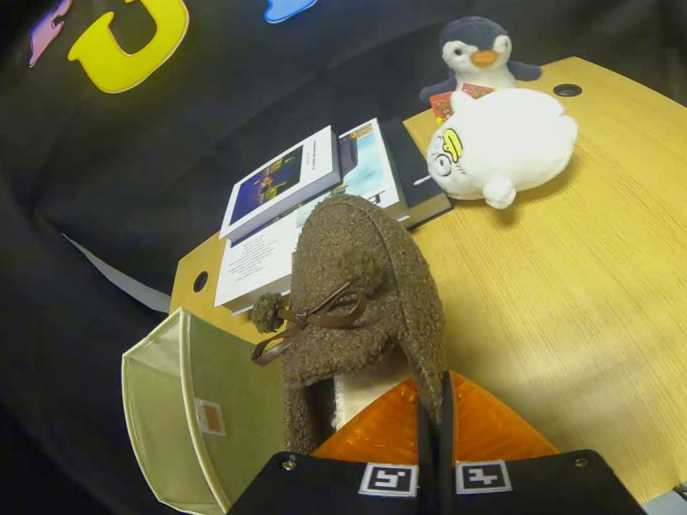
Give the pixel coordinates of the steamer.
The camera can't see the steamer from here.

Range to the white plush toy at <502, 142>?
30.9cm or so.

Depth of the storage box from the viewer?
The storage box sits about 24.7cm away.

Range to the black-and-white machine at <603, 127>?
I don't see any black-and-white machine in this image.

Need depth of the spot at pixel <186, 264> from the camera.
That's 84.1cm.

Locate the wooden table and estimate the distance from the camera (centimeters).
<647, 297>, 20.9cm

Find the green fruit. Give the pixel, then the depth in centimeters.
I can't spot any green fruit.

